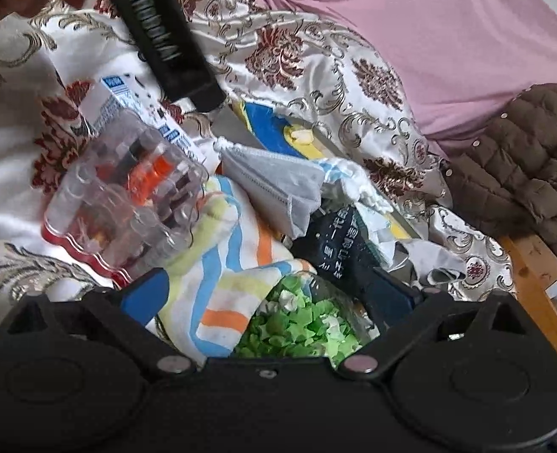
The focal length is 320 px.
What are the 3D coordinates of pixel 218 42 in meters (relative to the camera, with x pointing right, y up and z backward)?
(-0.120, 0.368, -0.556)

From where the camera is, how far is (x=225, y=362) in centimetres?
6.2

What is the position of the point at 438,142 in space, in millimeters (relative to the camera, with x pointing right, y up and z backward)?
(607, 314, -1071)

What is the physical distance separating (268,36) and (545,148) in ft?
2.633

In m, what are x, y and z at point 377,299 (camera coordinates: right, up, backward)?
(0.040, -0.030, -0.124)

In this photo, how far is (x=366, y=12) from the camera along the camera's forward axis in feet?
3.057

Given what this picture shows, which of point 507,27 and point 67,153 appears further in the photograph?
point 507,27

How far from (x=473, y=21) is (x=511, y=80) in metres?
0.271

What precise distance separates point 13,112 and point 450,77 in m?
1.231

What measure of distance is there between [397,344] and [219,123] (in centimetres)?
43.4

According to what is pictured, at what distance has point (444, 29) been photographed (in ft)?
2.933

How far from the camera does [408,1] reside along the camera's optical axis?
89.0 cm

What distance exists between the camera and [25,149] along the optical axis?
0.179 meters

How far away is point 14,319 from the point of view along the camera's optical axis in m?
0.064

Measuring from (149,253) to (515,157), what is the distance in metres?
0.927

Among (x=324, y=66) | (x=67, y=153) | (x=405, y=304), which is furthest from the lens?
(x=324, y=66)

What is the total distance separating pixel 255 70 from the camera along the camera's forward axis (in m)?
0.605

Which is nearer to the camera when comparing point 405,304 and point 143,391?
point 143,391

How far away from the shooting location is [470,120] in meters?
0.990

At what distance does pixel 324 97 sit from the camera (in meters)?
0.677

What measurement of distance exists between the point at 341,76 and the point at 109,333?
0.808 metres

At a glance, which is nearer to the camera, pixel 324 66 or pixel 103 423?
pixel 103 423

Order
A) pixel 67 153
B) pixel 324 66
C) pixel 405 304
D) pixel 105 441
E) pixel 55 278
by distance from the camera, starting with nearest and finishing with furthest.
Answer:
pixel 105 441
pixel 405 304
pixel 55 278
pixel 67 153
pixel 324 66
